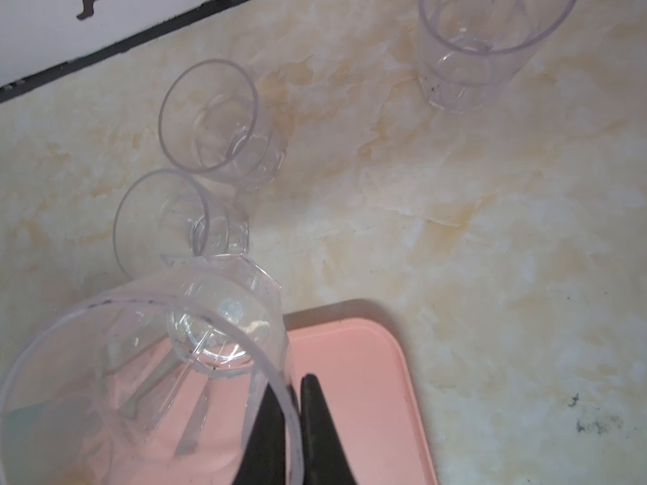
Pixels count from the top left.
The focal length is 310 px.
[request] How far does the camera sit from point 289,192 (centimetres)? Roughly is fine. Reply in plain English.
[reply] 29 cm or so.
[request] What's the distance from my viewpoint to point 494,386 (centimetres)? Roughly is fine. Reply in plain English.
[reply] About 25 cm from the camera.
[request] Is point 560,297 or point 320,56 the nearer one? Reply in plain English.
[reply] Looks like point 560,297.
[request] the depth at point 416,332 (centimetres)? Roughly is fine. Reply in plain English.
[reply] It's roughly 26 cm from the lens.
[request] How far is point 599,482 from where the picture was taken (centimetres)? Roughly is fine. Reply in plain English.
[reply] Around 23 cm.
